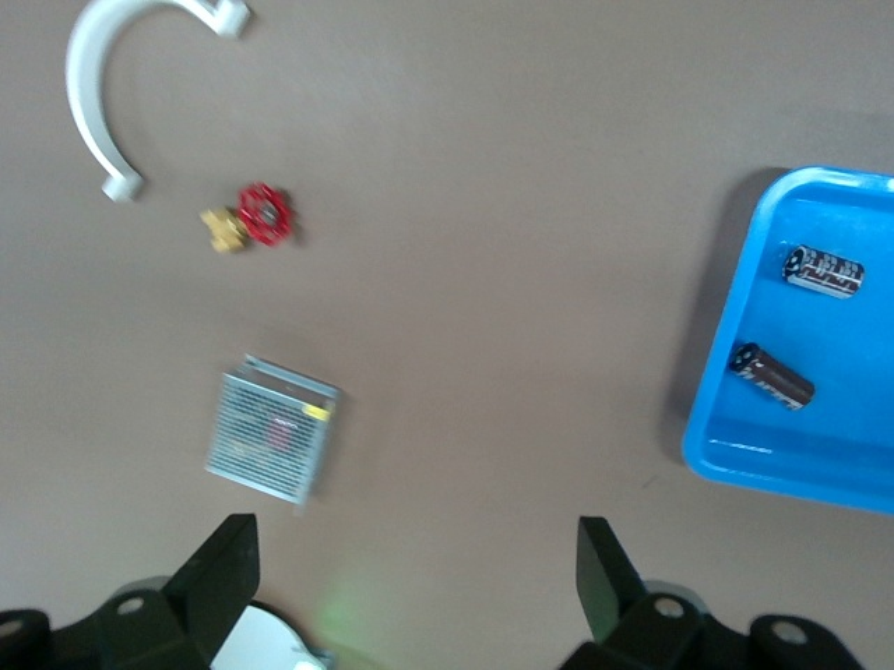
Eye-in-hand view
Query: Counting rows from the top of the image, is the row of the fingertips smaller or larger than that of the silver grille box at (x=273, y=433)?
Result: larger
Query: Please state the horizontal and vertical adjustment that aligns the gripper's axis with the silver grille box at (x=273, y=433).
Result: left by 6 inches and down by 2 inches
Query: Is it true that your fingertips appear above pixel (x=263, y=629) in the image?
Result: yes
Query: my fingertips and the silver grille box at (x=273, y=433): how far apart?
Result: 15 inches
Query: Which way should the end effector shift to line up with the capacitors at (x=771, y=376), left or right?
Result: right
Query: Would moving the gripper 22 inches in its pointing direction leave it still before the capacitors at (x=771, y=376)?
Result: no
